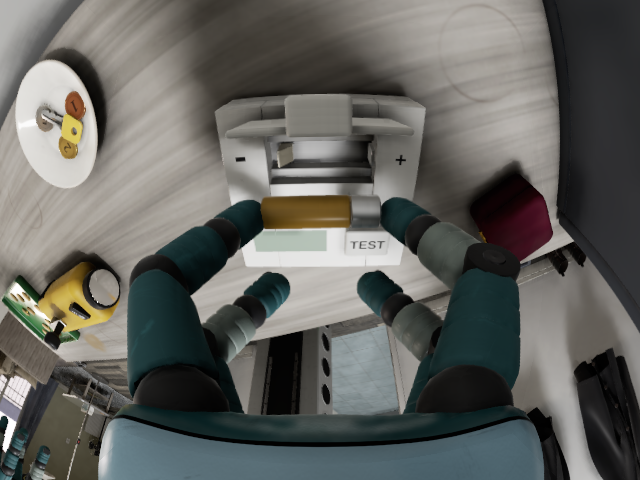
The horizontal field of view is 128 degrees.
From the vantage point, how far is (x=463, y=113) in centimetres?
16.7

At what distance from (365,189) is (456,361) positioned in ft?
0.438

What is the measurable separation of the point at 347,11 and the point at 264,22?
5.0 cm

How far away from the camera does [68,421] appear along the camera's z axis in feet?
11.526

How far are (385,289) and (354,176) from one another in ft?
0.261

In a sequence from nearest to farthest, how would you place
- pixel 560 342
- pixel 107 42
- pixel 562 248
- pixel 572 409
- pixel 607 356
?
1. pixel 107 42
2. pixel 607 356
3. pixel 572 409
4. pixel 560 342
5. pixel 562 248

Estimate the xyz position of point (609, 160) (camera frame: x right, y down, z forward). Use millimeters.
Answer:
(194, -53, 115)

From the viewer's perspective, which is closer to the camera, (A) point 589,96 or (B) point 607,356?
(A) point 589,96

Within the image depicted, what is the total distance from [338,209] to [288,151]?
0.069 metres

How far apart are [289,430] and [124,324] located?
0.422 metres

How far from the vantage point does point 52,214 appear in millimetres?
216

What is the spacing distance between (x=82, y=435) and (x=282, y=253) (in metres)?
7.560

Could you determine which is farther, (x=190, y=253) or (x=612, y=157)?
(x=612, y=157)

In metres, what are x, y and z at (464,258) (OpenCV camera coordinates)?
(0.042, 0.005, 0.076)

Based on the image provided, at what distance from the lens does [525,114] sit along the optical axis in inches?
6.33

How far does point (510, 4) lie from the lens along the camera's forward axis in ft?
0.369

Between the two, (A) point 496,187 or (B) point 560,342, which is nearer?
(A) point 496,187

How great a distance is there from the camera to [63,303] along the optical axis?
0.233 meters

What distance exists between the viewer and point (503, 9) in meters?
0.116

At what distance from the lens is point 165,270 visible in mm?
72

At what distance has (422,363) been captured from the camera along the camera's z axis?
0.295ft

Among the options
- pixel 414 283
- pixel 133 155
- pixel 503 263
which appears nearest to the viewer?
pixel 503 263

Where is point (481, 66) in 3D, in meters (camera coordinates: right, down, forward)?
(0.107, -0.115, 0.144)
